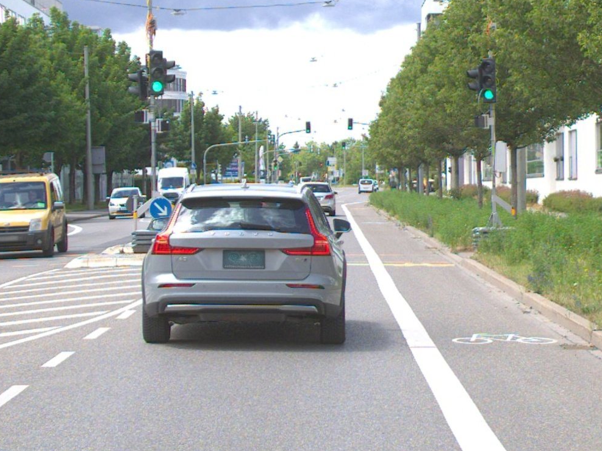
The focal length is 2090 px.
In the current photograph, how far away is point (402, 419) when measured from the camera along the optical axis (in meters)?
13.4

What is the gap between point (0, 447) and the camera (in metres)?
11.9

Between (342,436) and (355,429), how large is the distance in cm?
38

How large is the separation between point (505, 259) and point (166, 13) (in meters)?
11.2

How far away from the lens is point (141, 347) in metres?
18.7

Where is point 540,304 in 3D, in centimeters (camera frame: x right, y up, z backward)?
(290, -95, -2531)

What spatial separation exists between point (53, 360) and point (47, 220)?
27520 mm

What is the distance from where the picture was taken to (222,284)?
17.9 metres

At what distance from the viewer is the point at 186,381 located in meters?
15.7

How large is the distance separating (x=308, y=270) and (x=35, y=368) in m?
2.64

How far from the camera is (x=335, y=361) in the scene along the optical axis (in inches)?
689

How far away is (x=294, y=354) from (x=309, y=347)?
64 cm

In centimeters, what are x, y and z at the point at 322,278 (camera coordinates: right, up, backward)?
(19, -45, -1798)

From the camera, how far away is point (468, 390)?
15.2 metres

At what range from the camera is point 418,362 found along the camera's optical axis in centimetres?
1728

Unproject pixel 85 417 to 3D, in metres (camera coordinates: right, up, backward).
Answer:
(-1.37, -1.21, -13.30)

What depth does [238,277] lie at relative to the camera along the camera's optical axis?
17913mm
